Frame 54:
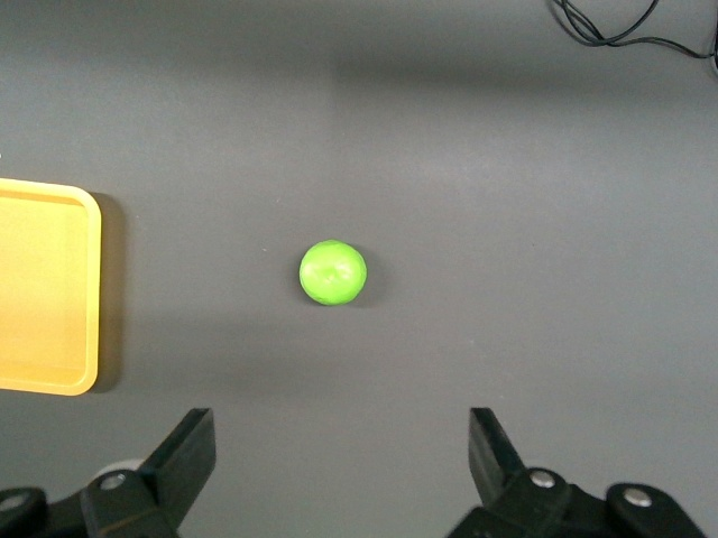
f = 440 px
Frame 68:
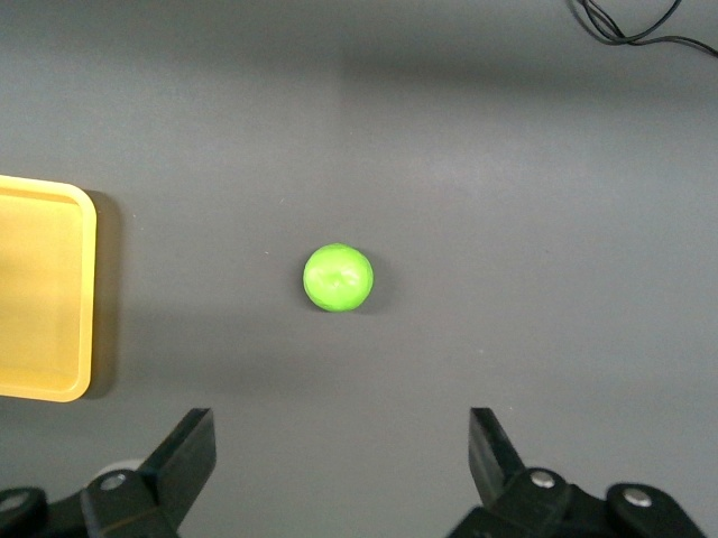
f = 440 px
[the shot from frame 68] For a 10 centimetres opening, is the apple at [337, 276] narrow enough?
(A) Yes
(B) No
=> A
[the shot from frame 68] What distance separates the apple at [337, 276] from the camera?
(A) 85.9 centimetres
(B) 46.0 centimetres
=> B
